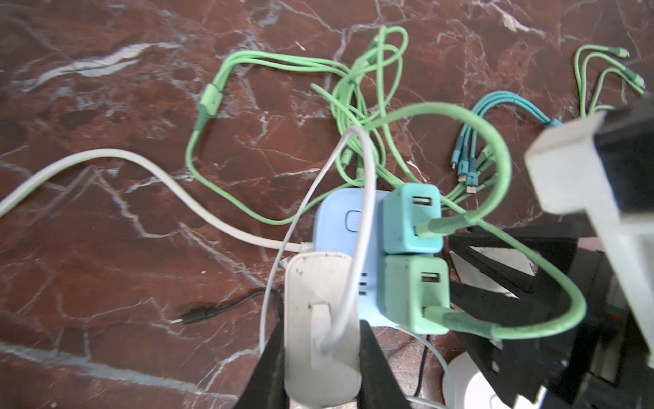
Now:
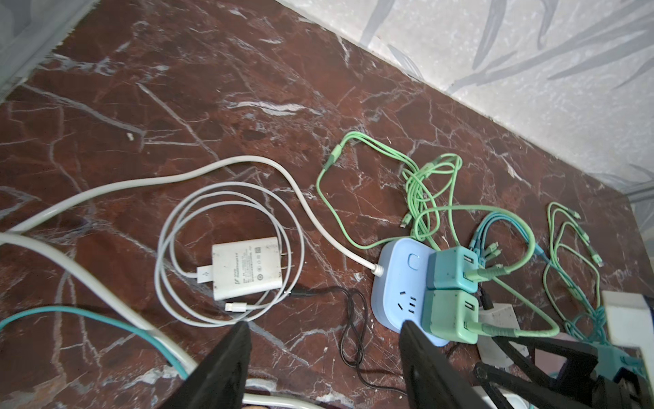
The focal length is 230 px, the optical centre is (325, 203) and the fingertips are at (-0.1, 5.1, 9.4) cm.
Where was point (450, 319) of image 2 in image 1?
[403, 304]
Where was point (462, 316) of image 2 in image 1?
[418, 299]
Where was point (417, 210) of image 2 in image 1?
[356, 139]
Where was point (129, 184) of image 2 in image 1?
out of view
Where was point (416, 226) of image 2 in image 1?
[360, 164]
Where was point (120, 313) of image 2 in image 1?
out of view
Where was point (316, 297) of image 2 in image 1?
[229, 312]
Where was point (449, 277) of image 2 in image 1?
[396, 238]
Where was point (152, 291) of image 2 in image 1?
out of view
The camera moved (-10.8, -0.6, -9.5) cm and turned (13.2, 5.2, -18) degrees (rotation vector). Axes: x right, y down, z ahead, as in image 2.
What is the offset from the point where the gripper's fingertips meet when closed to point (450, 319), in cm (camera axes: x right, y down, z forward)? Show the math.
Match in image 1: (403, 304)
Lens distortion: small
Without the rotation = (403, 304) rotated by (-13.2, -5.2, 18) degrees = (343, 392)
Disparity in x = 343 - 450 = -107 px
Pixels from centre = 343 - 325 = 18 px
Depth = (focal length × move right - pixels from centre × move ahead) / disparity = (230 × (-10.8) - 18 × (-9.5)) / (-107) = (-2484 - (-171)) / (-107) = -2313 / (-107) = 21.6 cm
Right of the camera ≈ 11.7 cm
Down from the camera ≈ 10.2 cm
From the fingertips = (right, down, depth) - fingertips = (11.7, 10.2, 21.6) - (-0.1, 5.1, 9.4) = (11.8, 5.1, 12.2) cm
Between the fingers? no
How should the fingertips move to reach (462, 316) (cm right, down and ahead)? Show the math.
Match in image 1: (418, 299)
Lens distortion: small
Without the rotation = (418, 299) rotated by (-13.2, -5.2, 18) degrees = (360, 390)
Disparity in x = 360 - 462 = -102 px
Pixels from centre = 360 - 325 = 35 px
Depth = (focal length × move right - pixels from centre × move ahead) / disparity = (230 × (-10.8) - 35 × (-9.5)) / (-102) = (-2484 - (-332.5)) / (-102) = -2151.5 / (-102) = 21.1 cm
Right of the camera ≈ 12.6 cm
Down from the camera ≈ 9.7 cm
From the fingertips = (right, down, depth) - fingertips = (12.6, 9.7, 21.1) - (-0.1, 5.1, 9.4) = (12.7, 4.6, 11.7) cm
Between the fingers? no
